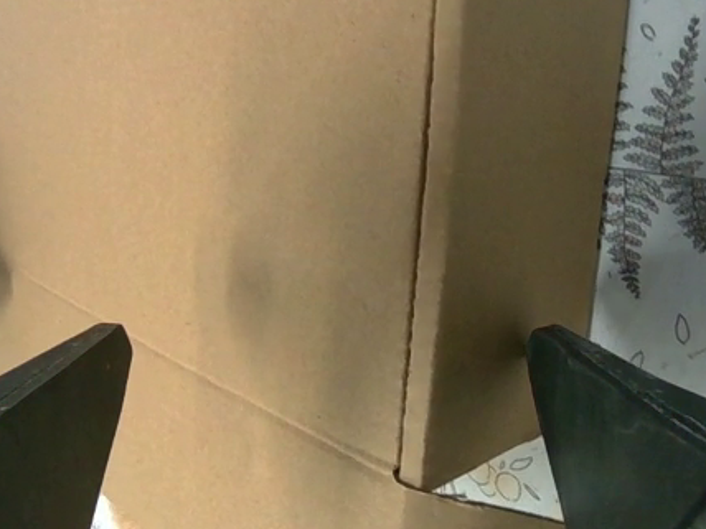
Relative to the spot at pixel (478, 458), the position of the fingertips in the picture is higher.
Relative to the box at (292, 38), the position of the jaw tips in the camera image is lower.
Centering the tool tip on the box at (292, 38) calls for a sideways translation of 0.7 cm to the left.
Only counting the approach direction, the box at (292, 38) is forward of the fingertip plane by 4.5 cm.
